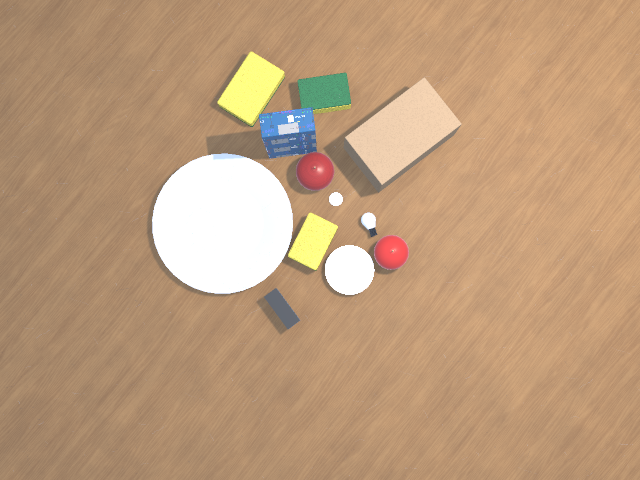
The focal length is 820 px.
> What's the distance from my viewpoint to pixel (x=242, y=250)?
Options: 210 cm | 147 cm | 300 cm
147 cm
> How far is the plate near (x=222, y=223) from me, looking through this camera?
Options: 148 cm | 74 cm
148 cm
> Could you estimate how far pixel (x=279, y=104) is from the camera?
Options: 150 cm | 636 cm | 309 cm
150 cm
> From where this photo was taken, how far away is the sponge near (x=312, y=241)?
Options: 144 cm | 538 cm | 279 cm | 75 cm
144 cm
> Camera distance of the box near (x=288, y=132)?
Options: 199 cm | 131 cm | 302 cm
131 cm
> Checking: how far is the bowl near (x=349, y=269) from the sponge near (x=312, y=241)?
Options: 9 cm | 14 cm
9 cm
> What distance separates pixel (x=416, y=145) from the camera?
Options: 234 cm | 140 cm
140 cm
